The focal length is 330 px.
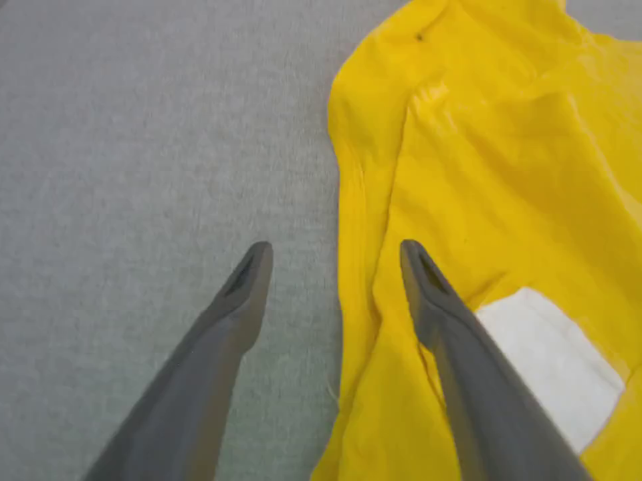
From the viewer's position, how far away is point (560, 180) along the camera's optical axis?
0.463ft

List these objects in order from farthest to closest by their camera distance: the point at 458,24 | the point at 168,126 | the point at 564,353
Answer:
the point at 458,24, the point at 168,126, the point at 564,353

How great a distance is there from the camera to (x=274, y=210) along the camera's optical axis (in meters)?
0.154

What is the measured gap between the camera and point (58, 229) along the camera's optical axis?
152mm

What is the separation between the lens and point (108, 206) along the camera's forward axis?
0.156 m

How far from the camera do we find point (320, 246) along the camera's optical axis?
0.148 metres

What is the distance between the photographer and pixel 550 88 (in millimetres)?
176

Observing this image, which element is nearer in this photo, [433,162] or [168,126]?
[433,162]

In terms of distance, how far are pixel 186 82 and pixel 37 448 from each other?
0.187 metres

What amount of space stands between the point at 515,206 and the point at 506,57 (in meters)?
0.103

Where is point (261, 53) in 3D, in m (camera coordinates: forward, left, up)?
(0.195, 0.036, 0.115)

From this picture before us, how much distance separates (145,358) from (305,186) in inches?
3.96

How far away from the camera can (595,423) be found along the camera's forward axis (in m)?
0.121

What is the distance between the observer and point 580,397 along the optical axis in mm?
123

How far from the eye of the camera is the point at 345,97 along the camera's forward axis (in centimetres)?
15.7

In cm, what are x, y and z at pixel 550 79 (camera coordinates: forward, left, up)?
(18.0, -13.2, 9.3)

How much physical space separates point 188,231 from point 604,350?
184 millimetres

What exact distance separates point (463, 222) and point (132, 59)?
217mm

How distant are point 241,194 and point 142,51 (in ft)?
0.425

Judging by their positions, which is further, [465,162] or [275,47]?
[275,47]

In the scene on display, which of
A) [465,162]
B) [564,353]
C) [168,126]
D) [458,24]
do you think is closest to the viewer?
[564,353]

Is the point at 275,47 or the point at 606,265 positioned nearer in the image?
the point at 606,265

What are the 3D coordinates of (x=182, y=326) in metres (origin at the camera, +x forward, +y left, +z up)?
(0.135, 0.057, -0.035)
